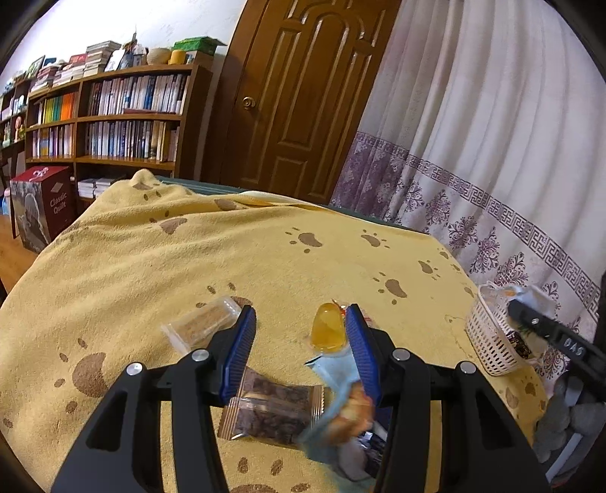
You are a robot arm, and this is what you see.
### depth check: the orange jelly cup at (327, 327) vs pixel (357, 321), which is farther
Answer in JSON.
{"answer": "orange jelly cup at (327, 327)"}

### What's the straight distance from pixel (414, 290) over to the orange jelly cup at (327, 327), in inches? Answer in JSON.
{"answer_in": 8.9}

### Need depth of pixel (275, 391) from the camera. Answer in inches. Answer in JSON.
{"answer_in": 6.2}

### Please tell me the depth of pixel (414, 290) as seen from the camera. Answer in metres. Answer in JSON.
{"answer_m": 0.357}

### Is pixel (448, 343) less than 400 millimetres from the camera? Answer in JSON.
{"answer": true}

